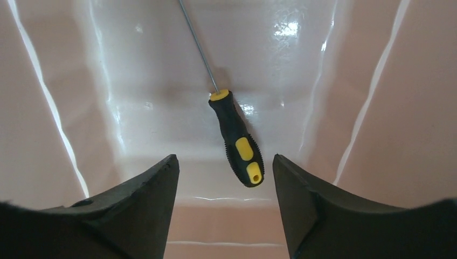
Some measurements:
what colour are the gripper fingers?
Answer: The gripper fingers are black.
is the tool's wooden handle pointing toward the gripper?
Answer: The handle does point toward the gripper, but it looks like moulded black and yellow plastic or rubber, not wood.
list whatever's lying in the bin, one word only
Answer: Screwdriver
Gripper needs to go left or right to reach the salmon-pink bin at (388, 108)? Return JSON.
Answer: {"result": "right"}
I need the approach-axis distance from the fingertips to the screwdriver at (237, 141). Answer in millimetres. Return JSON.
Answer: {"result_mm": 19}
